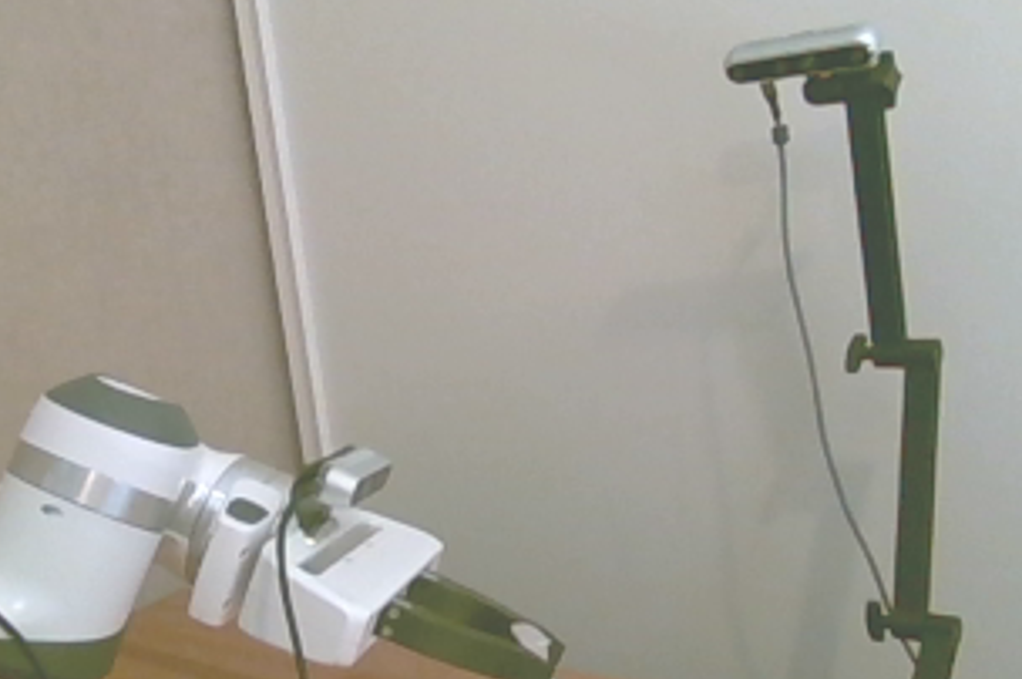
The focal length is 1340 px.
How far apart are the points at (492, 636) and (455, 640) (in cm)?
2.2
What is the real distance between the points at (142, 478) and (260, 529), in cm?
7.3
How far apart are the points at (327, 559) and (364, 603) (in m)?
0.063
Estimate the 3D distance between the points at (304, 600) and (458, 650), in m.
0.105
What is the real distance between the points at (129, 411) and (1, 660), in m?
0.147
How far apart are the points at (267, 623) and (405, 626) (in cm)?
8.6
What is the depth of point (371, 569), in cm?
78.9
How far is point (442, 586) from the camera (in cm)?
82.6
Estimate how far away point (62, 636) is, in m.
0.716
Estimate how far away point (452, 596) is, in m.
0.819
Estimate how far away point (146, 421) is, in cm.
72.8
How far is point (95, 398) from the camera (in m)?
0.726
